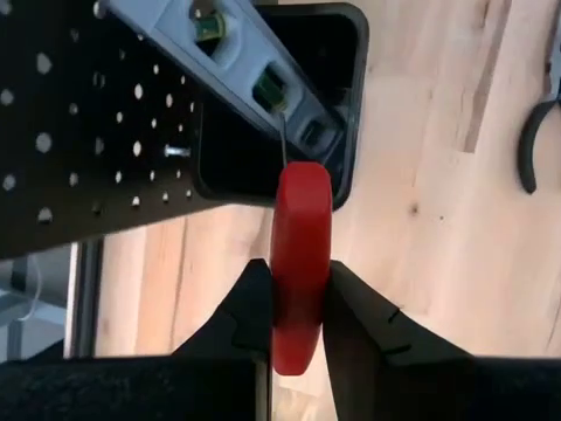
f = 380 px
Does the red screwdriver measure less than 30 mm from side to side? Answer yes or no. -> yes
